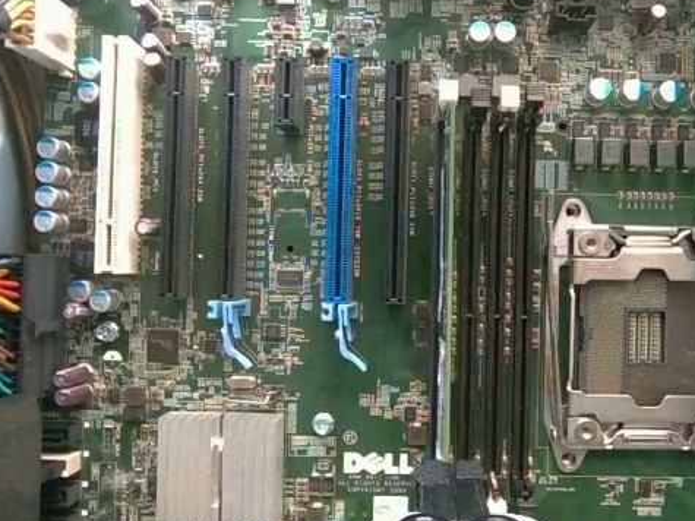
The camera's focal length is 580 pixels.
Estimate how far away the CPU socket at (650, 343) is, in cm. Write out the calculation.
Physical size ~ 8.4 cm
Edge pixels: (649, 450), (653, 226)
Apparent size = sqrt((653 - 649)**2 + (450 - 226)**2) = 224 px
Distance = focal length * physical size / apparent size = 580 * 8.4 / 224 = 21.8 cm
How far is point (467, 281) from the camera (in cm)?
21.8
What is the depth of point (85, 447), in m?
0.22
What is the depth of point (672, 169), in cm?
21.9
